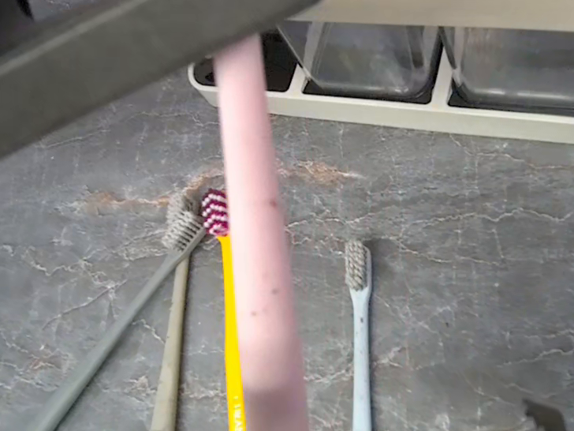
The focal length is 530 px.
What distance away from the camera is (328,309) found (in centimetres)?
25.4

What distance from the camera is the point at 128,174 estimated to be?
33.1 cm

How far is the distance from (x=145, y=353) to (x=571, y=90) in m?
0.236

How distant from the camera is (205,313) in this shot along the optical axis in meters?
0.281

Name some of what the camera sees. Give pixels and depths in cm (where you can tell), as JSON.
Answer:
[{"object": "pink toothbrush", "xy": [260, 281]}, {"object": "toothbrush holder", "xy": [510, 3], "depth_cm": 15.7}, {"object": "yellow toothbrush", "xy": [236, 403]}]

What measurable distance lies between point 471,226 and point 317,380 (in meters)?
0.096

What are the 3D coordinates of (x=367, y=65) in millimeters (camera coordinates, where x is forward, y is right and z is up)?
(244, 39, 67)

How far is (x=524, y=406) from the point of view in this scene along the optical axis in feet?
0.685

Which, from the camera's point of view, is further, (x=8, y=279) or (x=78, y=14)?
(x=8, y=279)

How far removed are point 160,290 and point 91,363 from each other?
4.6cm

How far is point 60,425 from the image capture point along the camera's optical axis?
0.295 metres

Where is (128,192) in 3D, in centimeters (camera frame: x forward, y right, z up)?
(32.7, -9.1, 1.4)

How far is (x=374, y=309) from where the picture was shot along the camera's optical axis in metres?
0.245

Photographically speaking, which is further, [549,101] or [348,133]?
[348,133]

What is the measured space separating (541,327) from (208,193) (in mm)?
169

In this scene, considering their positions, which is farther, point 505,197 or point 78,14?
point 505,197

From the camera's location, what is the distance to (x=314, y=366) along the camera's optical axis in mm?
249

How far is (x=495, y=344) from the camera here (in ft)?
0.720
